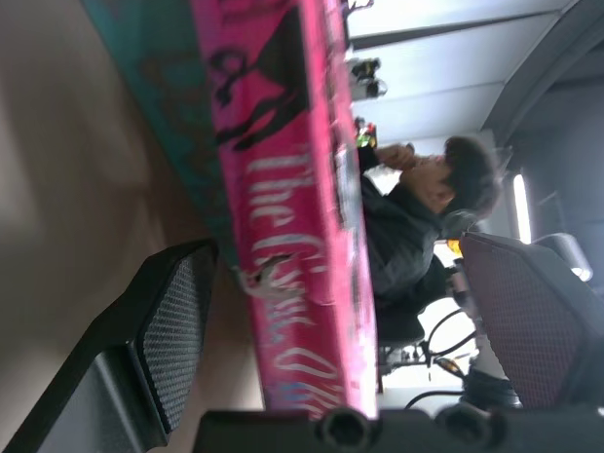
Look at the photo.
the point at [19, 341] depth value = 0.075 metres
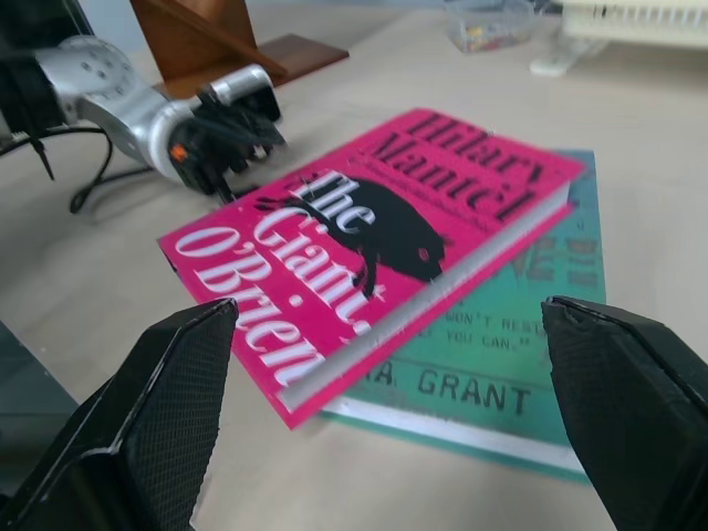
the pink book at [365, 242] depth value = 0.249 metres
